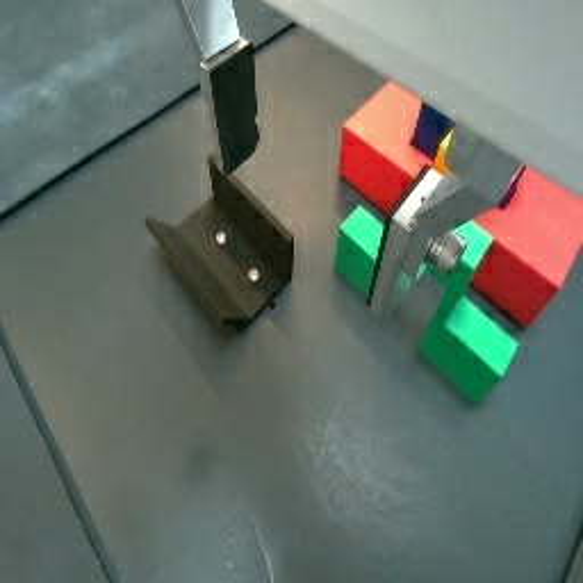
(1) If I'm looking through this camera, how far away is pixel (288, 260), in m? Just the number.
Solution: 0.335
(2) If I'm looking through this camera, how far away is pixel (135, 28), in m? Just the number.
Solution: 0.452
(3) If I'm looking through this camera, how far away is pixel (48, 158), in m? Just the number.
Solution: 0.411
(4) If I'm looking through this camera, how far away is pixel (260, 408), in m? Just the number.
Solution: 0.302
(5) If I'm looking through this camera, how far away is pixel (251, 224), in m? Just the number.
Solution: 0.357
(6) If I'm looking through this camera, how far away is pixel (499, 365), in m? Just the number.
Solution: 0.270
